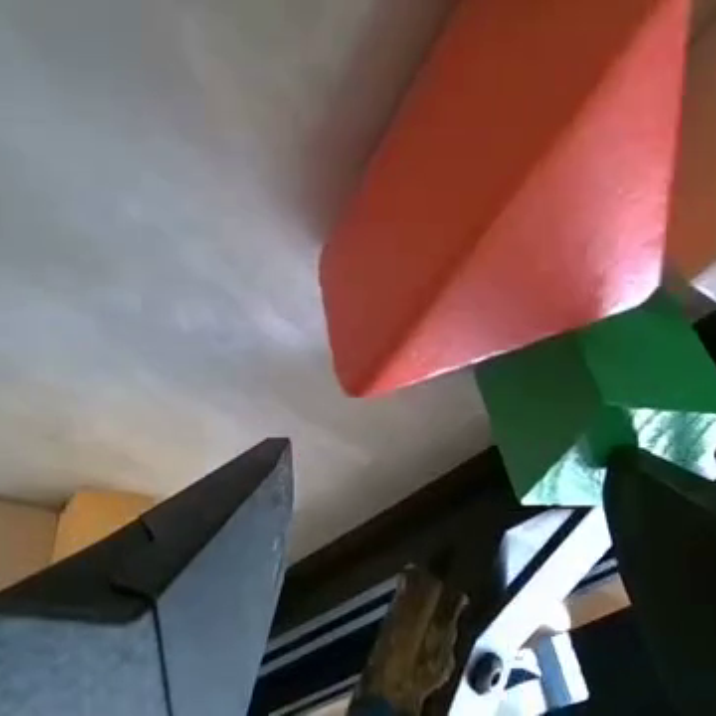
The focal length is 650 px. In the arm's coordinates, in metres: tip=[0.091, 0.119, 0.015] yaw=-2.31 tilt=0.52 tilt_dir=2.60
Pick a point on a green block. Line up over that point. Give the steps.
Green block: pixel (615, 400)
Spot straight below the gripper: (429, 345)
Error right in the image ~ 0.025 m
Error up in the image ~ 0.012 m (measured in the arm's xy plane; from this camera angle, the point appears below the landing spot)
Image right, in the arm's axes = (cos(yaw), sin(yaw)) = (cos(-2.31), sin(-2.31)) = (-0.674, -0.739)
Image up, in the arm's axes = (-sin(yaw), cos(yaw)) = (0.739, -0.674)
Move = error right * image right + error up * image up = 0.025 * (-0.674, -0.739) + 0.012 * (0.739, -0.674) = (-0.008, -0.027) m
Target = tip + move = (0.091, 0.119) + (-0.008, -0.027) = (0.083, 0.092) m
Length of the move = sqrt((-0.008)**2 + (-0.027)**2) = 0.028 m
Already lined up (within 0.02 m)? 0.028 >= 0.02, so no
